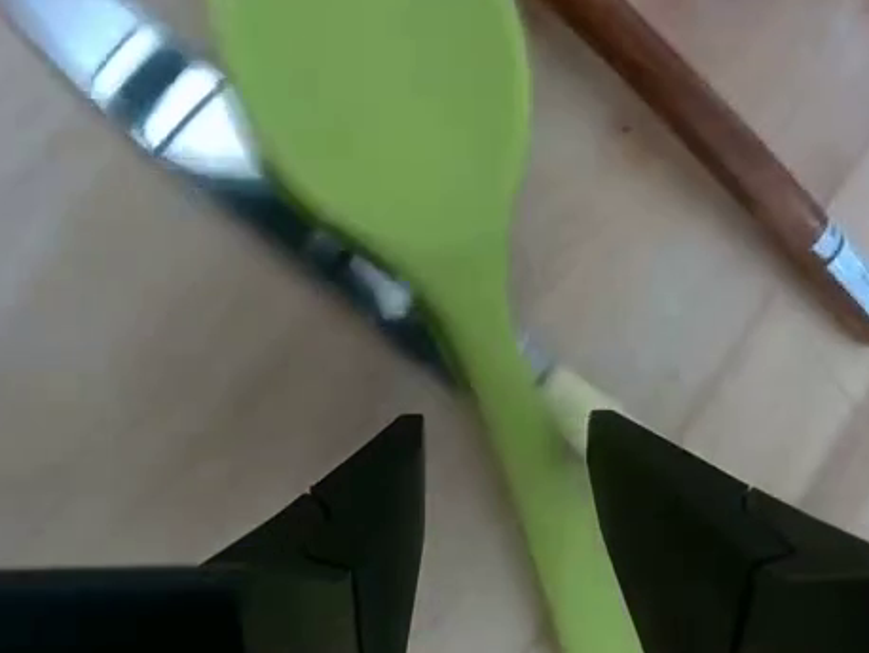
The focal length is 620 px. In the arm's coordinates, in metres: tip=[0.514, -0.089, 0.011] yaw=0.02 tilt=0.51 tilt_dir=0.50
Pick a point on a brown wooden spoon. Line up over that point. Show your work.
Brown wooden spoon: pixel (725, 149)
Spot straight below the gripper: (501, 431)
Offset right in the image ≈ 0.051 m
Offset up in the image ≈ 0.052 m
Image right, in the arm's axes = (cos(yaw), sin(yaw)) = (cos(0.02), sin(0.02)) = (1.000, 0.020)
Image up, in the arm's axes = (-sin(yaw), cos(yaw)) = (-0.020, 1.000)
Move = offset right × image right + offset up × image up = 0.051 × (1.000, 0.020) + 0.052 × (-0.020, 1.000) = (0.050, 0.053) m
New position = tip + move = (0.514, -0.089) + (0.050, 0.053) = (0.564, -0.036) m
Distance to move = √(0.050² + 0.053²) = 0.073 m
Lined up to begin with (within 0.02 m)? 0.073 ≥ 0.02, so no
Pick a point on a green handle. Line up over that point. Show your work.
Green handle: pixel (509, 450)
Spot straight below the gripper: (501, 431)
Offset right in the image ≈ 0.002 m
Offset up in the image ≈ -0.004 m
Image right, in the arm's axes = (cos(yaw), sin(yaw)) = (cos(0.02), sin(0.02)) = (1.000, 0.020)
Image up, in the arm's axes = (-sin(yaw), cos(yaw)) = (-0.020, 1.000)
Move = offset right × image right + offset up × image up = 0.002 × (1.000, 0.020) + (-0.004) × (-0.020, 1.000) = (0.002, -0.004) m
New position = tip + move = (0.514, -0.089) + (0.002, -0.004) = (0.516, -0.093) m
Distance to move = √(0.002² + (-0.004)²) = 0.004 m
Lined up to begin with (within 0.02 m)? 0.004 < 0.02, so yes
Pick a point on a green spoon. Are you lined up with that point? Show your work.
Green spoon: pixel (401, 92)
Spot straight below the gripper: (501, 431)
Offset right in the image ≈ -0.020 m
Offset up in the image ≈ 0.055 m
Image right, in the arm's axes = (cos(yaw), sin(yaw)) = (cos(0.02), sin(0.02)) = (1.000, 0.020)
Image up, in the arm's axes = (-sin(yaw), cos(yaw)) = (-0.020, 1.000)
Move = offset right × image right + offset up × image up = -0.020 × (1.000, 0.020) + 0.055 × (-0.020, 1.000) = (-0.021, 0.055) m
New position = tip + move = (0.514, -0.089) + (-0.021, 0.055) = (0.493, -0.034) m
Distance to move = √((-0.021)² + 0.055²) = 0.059 m
Lined up (within 0.02 m)? 0.059 ≥ 0.02, so no
